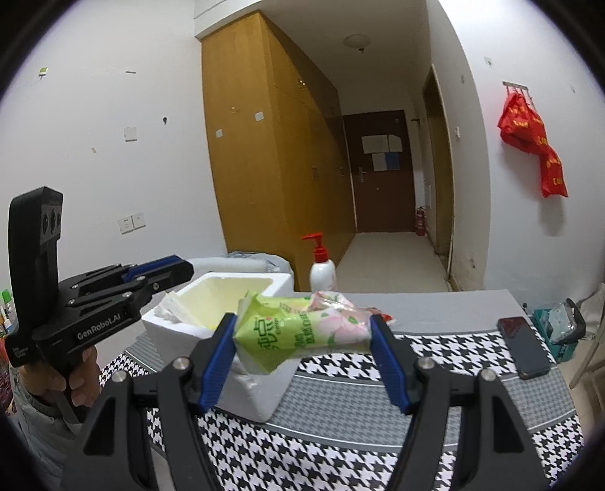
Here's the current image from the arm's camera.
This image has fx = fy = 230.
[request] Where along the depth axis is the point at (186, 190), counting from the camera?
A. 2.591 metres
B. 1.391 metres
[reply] B. 1.391 metres
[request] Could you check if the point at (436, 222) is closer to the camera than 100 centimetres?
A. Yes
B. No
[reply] B. No
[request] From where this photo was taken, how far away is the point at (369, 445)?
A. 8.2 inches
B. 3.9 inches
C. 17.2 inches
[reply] A. 8.2 inches
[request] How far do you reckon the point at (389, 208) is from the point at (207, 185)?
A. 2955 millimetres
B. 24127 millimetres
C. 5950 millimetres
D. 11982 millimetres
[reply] A. 2955 millimetres
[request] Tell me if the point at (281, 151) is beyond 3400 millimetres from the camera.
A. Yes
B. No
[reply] B. No
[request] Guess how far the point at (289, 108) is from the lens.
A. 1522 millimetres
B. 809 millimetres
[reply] A. 1522 millimetres
